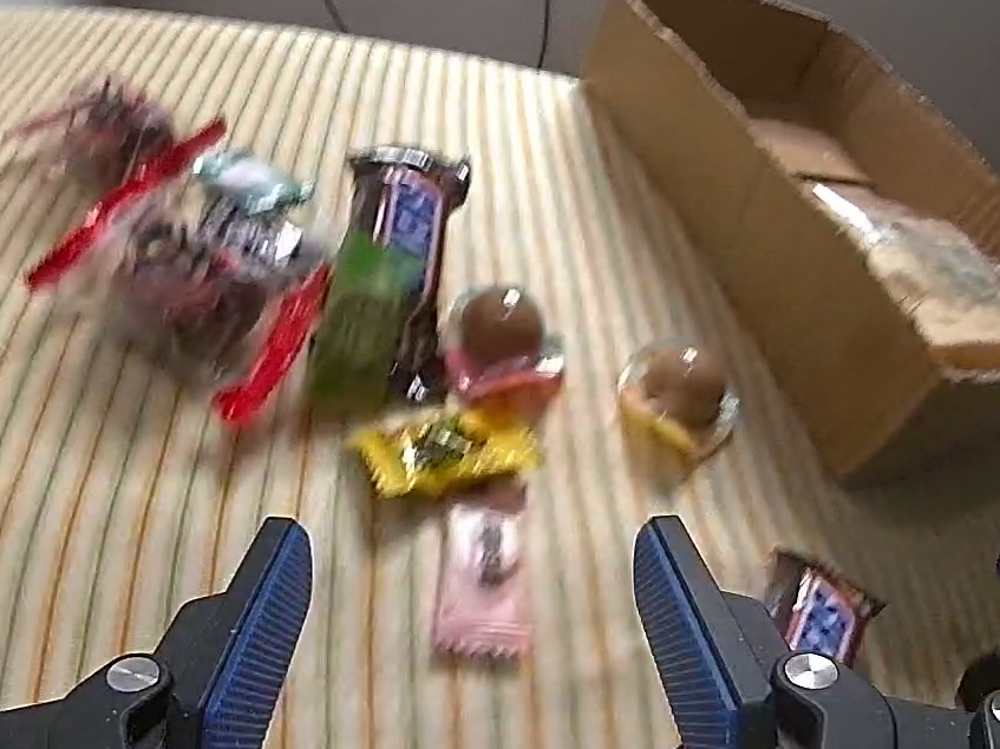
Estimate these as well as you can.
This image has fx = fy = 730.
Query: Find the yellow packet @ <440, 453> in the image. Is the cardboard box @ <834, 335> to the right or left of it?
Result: Right.
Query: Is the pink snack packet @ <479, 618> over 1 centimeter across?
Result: Yep.
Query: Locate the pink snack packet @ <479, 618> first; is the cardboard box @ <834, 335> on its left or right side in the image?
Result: Right.
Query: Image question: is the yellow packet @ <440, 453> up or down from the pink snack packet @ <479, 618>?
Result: Up.
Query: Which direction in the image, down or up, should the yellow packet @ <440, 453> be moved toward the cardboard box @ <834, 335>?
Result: Up.
